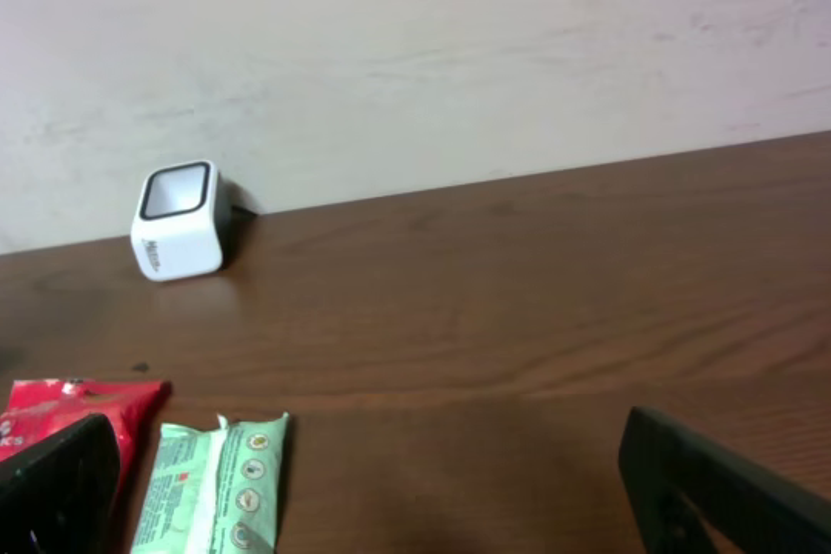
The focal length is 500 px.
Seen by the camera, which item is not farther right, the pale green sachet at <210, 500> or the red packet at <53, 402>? the red packet
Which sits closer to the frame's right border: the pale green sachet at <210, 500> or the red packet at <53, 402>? the pale green sachet
